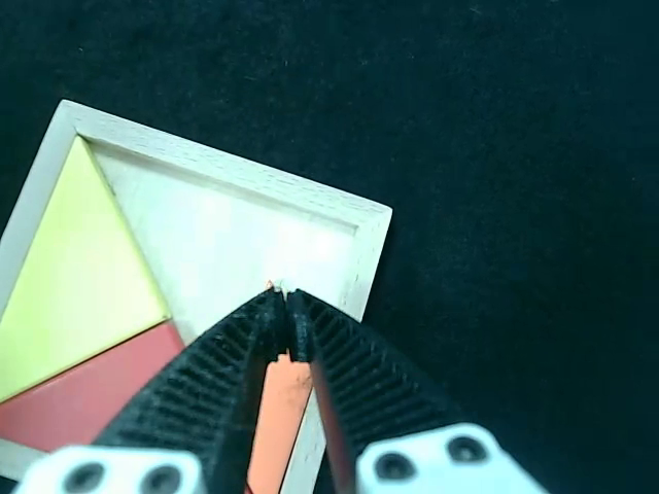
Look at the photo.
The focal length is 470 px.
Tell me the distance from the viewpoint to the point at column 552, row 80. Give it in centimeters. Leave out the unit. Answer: 19.2
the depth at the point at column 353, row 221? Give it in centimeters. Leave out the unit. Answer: 17.2
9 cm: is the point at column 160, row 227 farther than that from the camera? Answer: yes
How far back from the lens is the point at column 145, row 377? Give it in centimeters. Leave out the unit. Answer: 15.7
